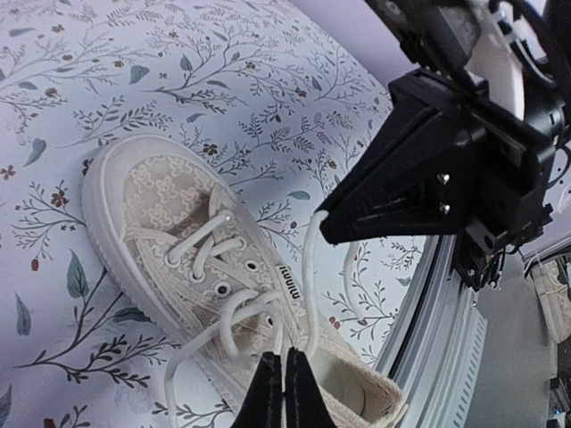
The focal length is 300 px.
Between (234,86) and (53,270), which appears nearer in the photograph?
(53,270)

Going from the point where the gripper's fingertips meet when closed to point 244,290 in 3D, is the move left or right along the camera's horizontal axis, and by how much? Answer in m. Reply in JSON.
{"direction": "left", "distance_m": 0.019}

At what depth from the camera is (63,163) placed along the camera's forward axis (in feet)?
0.604

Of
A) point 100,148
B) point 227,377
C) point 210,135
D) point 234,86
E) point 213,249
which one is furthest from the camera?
point 234,86

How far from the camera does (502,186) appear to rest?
0.355 feet

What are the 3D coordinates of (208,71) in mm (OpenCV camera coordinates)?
(-83, -154, 310)

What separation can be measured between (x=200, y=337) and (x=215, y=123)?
205 mm

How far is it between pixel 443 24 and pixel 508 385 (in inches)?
20.47

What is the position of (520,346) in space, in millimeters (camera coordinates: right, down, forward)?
(438, 252, 403)

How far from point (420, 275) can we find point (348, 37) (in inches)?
19.83

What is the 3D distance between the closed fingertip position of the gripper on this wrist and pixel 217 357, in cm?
5.7

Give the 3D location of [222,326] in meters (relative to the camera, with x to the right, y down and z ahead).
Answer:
(-0.028, 0.054, 0.132)

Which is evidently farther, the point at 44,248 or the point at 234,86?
the point at 234,86

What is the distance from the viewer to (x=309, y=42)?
48.5 centimetres

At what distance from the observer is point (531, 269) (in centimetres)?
56.7

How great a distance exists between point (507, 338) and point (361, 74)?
1.784ft

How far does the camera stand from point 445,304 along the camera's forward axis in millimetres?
332

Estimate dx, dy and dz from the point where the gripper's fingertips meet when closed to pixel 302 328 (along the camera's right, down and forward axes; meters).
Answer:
(0.010, 0.013, 0.064)

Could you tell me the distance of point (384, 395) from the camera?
143 mm

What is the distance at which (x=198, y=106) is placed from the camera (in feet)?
0.915

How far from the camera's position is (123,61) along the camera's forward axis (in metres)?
0.257

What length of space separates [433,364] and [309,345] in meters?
0.227

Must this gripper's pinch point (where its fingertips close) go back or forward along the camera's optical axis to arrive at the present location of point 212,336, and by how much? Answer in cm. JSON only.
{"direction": "forward", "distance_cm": 4.1}

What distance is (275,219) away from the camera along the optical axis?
0.859 ft

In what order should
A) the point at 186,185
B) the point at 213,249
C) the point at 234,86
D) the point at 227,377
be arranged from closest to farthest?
the point at 227,377 → the point at 213,249 → the point at 186,185 → the point at 234,86

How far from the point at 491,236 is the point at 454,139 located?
0.054 meters

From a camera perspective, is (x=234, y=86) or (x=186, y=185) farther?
(x=234, y=86)
